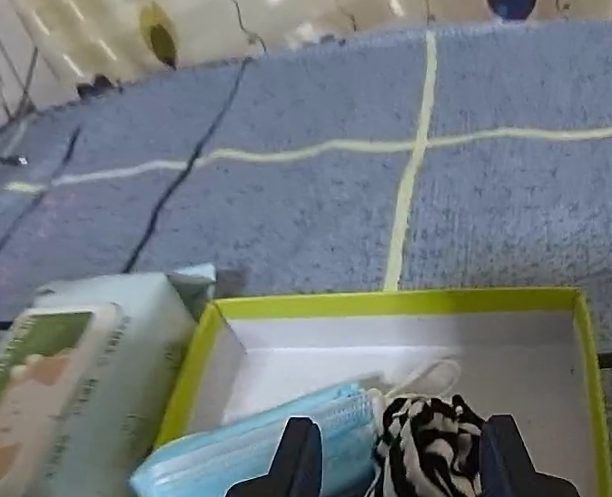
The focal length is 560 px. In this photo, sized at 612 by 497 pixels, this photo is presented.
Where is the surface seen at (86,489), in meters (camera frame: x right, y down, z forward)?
(-0.076, 0.078, 0.165)

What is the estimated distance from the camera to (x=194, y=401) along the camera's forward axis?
8.50 inches

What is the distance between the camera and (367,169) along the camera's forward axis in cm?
32.9

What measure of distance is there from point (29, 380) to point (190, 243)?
152 millimetres

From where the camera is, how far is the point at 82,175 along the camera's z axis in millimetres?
448

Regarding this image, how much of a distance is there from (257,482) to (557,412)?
5.46 inches

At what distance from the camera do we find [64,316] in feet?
0.71

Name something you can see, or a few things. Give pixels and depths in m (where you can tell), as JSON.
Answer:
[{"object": "striped sock", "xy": [426, 490], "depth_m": 0.131}, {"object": "blue bed cover", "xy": [535, 181], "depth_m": 0.274}, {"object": "box", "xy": [594, 345]}, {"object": "blue face masks", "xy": [262, 453]}]

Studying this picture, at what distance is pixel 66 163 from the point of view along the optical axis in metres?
0.48

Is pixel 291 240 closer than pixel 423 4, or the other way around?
pixel 291 240

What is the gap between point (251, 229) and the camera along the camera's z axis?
1.047 feet

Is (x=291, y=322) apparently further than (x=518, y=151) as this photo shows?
No

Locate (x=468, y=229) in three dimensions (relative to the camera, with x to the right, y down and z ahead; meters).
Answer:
(0.079, -0.010, 0.265)

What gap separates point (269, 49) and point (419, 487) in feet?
1.53

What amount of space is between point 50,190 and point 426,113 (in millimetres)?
321

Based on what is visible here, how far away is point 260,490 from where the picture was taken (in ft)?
0.29

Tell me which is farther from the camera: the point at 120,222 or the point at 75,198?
the point at 75,198

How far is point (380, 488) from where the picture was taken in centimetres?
14.2
